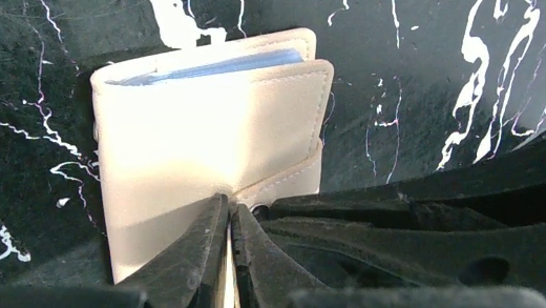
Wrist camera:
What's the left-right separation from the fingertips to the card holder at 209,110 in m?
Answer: 0.005 m to the left.
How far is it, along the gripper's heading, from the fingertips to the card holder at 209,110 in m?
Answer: 0.012 m.
